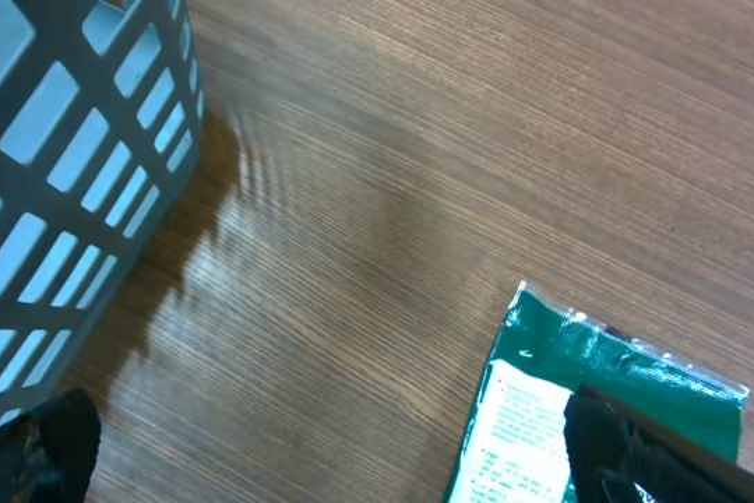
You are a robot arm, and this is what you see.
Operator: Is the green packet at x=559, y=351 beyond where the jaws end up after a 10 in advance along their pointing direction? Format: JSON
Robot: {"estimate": false}
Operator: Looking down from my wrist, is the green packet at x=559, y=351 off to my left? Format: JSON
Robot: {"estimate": false}
